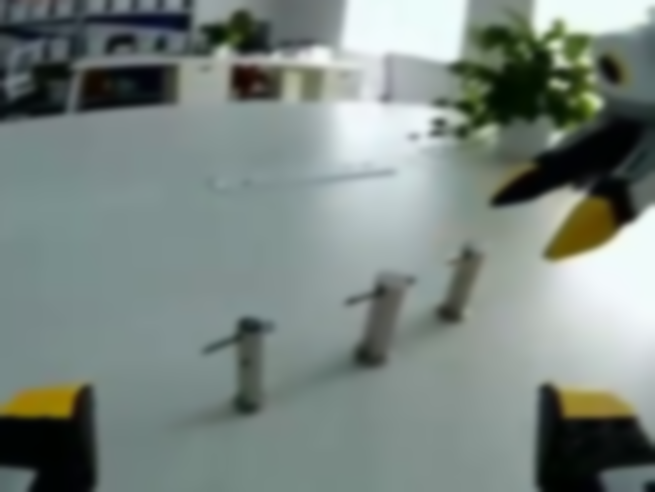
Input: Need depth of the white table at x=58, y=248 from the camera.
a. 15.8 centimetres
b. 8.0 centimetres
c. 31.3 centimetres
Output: c. 31.3 centimetres
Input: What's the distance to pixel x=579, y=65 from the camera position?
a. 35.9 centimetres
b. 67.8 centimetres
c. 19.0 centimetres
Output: b. 67.8 centimetres
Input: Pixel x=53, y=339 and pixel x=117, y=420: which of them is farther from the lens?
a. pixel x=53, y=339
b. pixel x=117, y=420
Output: a. pixel x=53, y=339
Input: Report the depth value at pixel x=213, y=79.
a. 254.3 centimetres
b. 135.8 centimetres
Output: a. 254.3 centimetres
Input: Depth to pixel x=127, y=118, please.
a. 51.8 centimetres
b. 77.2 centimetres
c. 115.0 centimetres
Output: b. 77.2 centimetres
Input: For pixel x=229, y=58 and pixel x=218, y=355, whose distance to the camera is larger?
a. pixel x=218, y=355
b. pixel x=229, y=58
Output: b. pixel x=229, y=58
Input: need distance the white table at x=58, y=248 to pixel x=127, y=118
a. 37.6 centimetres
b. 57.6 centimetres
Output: b. 57.6 centimetres
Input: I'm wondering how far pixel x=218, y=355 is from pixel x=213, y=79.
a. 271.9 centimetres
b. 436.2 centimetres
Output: a. 271.9 centimetres
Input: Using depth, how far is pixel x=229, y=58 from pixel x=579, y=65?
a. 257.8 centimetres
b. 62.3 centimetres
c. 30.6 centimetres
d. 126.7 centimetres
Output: a. 257.8 centimetres
